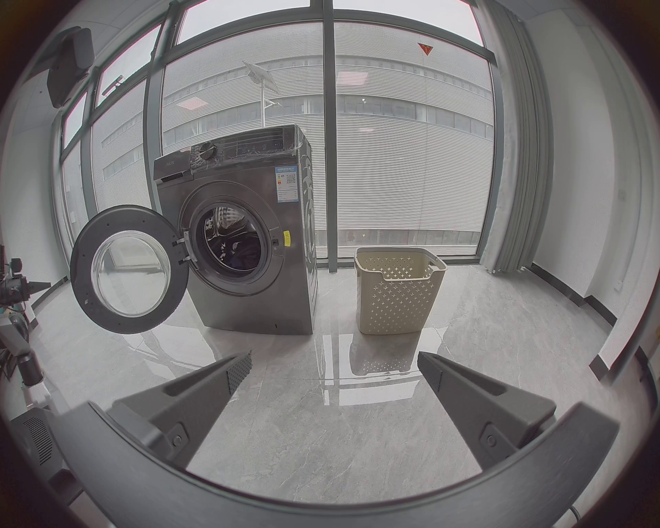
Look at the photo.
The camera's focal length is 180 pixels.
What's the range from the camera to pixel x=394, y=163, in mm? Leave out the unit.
1114
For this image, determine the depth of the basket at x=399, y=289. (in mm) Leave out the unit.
672
